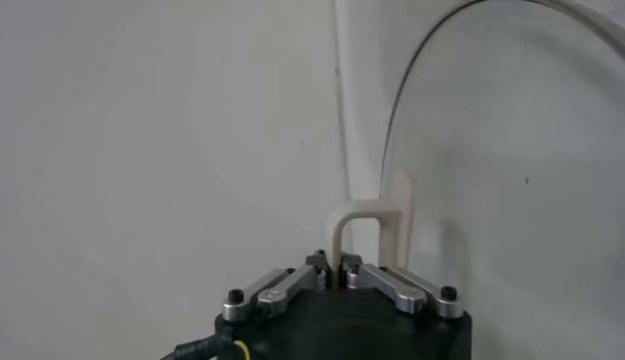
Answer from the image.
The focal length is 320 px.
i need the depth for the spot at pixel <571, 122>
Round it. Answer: 12cm from the camera.
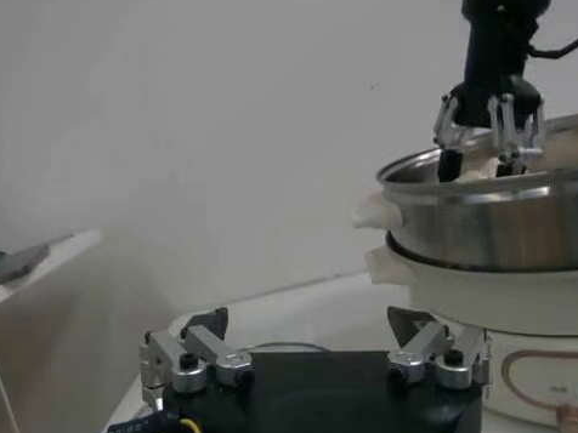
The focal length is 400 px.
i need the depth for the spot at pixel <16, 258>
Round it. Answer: 53cm from the camera.
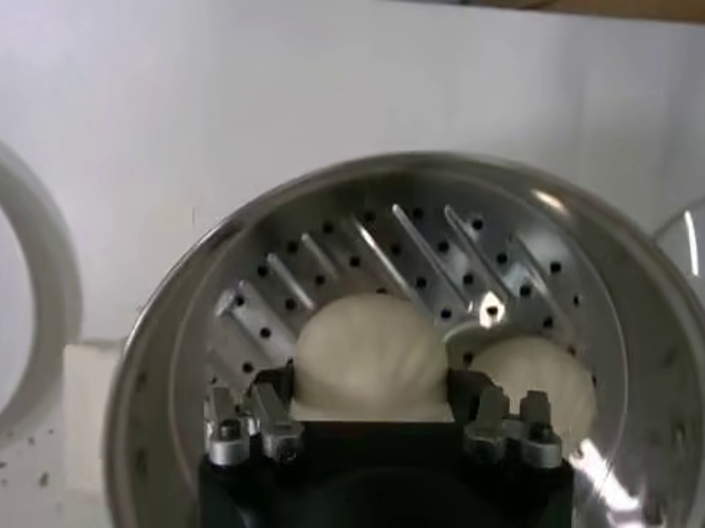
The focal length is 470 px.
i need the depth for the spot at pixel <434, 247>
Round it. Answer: 28cm from the camera.
